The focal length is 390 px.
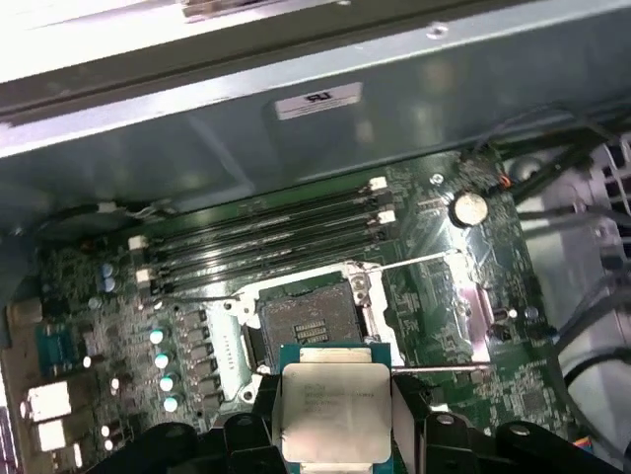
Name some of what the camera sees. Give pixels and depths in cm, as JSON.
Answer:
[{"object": "open socket", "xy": [304, 321], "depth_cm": 23.7}, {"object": "chip", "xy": [333, 410], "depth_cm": 15.2}]

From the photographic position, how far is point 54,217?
0.191 meters

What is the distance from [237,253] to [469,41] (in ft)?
0.586

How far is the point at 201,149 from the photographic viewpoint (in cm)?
15.6

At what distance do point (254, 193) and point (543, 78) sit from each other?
0.162 metres

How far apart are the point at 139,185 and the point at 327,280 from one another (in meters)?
0.119

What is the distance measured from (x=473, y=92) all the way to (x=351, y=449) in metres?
0.153

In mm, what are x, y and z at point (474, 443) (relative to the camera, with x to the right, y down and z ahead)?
(45, 57, 109)

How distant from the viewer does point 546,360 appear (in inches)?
9.35

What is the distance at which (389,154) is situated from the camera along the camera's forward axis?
23.7 cm

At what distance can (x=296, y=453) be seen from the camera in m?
0.151

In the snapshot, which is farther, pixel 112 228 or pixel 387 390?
pixel 112 228

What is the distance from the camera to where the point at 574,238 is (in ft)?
0.842

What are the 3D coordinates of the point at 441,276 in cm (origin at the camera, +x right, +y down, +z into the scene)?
(7.9, 2.1, 24.2)

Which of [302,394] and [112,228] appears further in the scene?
[112,228]

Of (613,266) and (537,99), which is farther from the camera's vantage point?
(613,266)

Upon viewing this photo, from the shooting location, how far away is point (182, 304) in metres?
0.244

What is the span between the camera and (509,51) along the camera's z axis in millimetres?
118
